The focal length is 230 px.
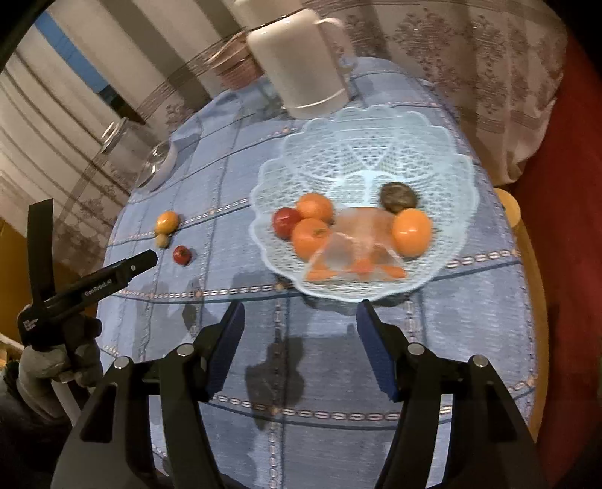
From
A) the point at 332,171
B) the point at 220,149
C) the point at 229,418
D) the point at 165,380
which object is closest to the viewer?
the point at 165,380

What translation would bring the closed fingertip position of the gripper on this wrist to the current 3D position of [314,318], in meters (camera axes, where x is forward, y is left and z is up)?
(0.083, -0.014, -0.031)

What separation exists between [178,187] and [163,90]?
34.0cm

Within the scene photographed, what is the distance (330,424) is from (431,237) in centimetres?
18.4

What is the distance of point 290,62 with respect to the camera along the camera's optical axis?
0.256 meters

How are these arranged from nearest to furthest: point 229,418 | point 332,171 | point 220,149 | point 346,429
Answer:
point 346,429 → point 229,418 → point 332,171 → point 220,149

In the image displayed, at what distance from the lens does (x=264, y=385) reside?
0.199 m

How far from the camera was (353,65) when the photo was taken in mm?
273

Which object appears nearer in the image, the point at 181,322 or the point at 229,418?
the point at 229,418

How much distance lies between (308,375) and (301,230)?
0.133 m

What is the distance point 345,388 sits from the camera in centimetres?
17.2

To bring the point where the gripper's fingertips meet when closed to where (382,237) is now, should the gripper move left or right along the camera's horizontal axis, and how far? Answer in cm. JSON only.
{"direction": "right", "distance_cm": 6.2}

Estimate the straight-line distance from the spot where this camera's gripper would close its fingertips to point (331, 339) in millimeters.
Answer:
88

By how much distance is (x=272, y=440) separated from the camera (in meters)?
0.167

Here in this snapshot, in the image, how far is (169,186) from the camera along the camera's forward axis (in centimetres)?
45.7

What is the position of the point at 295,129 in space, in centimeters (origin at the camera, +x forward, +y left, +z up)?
(34.2, 0.5, 18.9)

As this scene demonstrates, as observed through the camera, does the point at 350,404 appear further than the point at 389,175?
No

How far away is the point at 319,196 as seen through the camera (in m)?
0.229

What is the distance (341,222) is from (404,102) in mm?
260

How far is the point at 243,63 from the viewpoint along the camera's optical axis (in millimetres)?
281

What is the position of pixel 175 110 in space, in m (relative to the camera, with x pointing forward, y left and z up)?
(0.522, 0.359, 0.400)

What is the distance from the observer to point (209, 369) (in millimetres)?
70

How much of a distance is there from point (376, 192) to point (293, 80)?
22.0 centimetres

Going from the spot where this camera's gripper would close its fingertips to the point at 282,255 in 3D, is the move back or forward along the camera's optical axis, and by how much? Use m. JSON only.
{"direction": "forward", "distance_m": 0.081}

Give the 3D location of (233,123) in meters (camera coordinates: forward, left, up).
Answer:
(0.448, 0.144, 0.272)

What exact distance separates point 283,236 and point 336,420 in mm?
181
